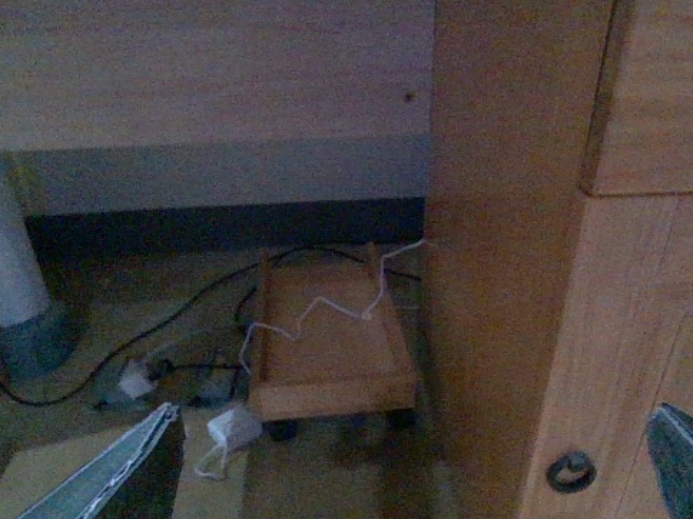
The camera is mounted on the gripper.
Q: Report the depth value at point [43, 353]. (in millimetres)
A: Roughly 1111mm.
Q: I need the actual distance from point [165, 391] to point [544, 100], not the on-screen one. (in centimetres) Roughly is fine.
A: Roughly 92cm.
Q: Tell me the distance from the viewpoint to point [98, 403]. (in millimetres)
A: Roughly 1036mm.
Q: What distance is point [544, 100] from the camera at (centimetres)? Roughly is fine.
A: Roughly 38cm.
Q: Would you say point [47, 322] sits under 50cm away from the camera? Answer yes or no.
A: No.
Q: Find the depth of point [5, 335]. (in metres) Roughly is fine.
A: Roughly 1.07m.
